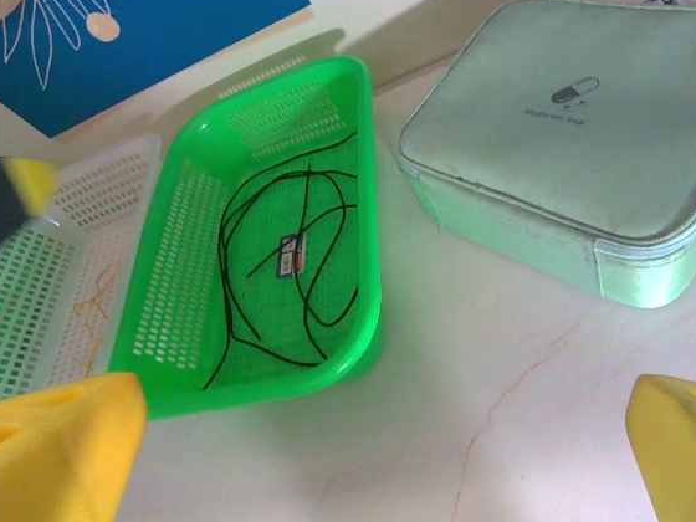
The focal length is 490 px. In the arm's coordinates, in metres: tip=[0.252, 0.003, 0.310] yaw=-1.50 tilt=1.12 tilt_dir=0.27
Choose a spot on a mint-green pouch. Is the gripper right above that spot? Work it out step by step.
Mint-green pouch: pixel (589, 139)
Where the gripper would land: (559, 517)
Offset right in the image ≈ 0.078 m
Offset up in the image ≈ 0.235 m
Image right, in the arm's axes = (cos(yaw), sin(yaw)) = (cos(-1.50), sin(-1.50)) = (0.071, -0.997)
Image up, in the arm's axes = (-sin(yaw), cos(yaw)) = (0.997, 0.071)
Move = offset right * image right + offset up * image up = 0.078 * (0.071, -0.997) + 0.235 * (0.997, 0.071) = (0.240, -0.061) m
Target = tip + move = (0.252, 0.003) + (0.240, -0.061) = (0.492, -0.058) m
Length of the move = sqrt(0.240^2 + (-0.061)^2) = 0.248 m
Lined up (within 0.02 m)? 0.248 >= 0.02, so no
